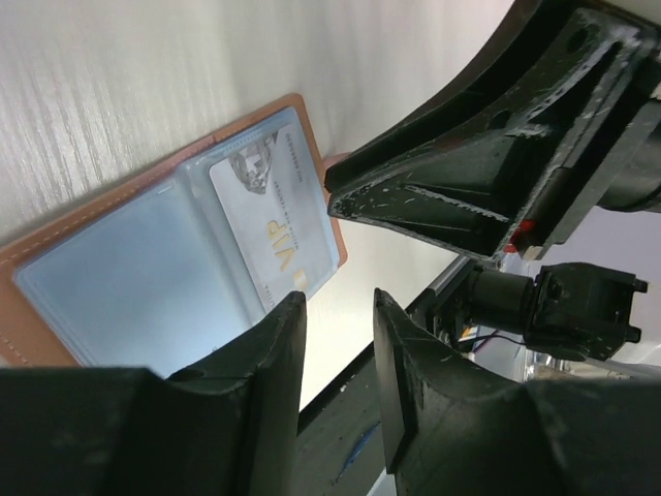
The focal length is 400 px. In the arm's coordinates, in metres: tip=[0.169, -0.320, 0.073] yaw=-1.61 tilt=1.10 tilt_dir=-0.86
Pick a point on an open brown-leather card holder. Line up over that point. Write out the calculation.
Open brown-leather card holder: at (125, 289)
Going straight down, the gripper lands at: (238, 276)
Offset right in the image ≈ -0.050 m
Offset up in the image ≈ 0.007 m, ignoring height (the point only appears below the landing spot because of the viewpoint)
Image right, in the arm's axes = (cos(yaw), sin(yaw)) = (cos(-1.61), sin(-1.61)) = (-0.039, -0.999)
Image up, in the arm's axes = (-sin(yaw), cos(yaw)) = (0.999, -0.039)
Move = offset right * image right + offset up * image up = -0.050 * (-0.039, -0.999) + 0.007 * (0.999, -0.039) = (0.009, 0.050) m
Goal = tip + move = (0.169, -0.320) + (0.009, 0.050) = (0.178, -0.270) m
Length of the move = sqrt(0.009^2 + 0.050^2) = 0.051 m
Lined up before the move (within 0.02 m)? 0.051 >= 0.02, so no
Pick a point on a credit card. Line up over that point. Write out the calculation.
Credit card: at (274, 222)
Going straight down, the gripper lands at: (238, 276)
Offset right in the image ≈ 0.023 m
Offset up in the image ≈ 0.022 m
Image right, in the arm's axes = (cos(yaw), sin(yaw)) = (cos(-1.61), sin(-1.61)) = (-0.039, -0.999)
Image up, in the arm's axes = (-sin(yaw), cos(yaw)) = (0.999, -0.039)
Move = offset right * image right + offset up * image up = 0.023 * (-0.039, -0.999) + 0.022 * (0.999, -0.039) = (0.021, -0.024) m
Goal = tip + move = (0.169, -0.320) + (0.021, -0.024) = (0.190, -0.344) m
Length of the move = sqrt(0.021^2 + (-0.024)^2) = 0.032 m
Lined up before the move (within 0.02 m)? 0.032 >= 0.02, so no
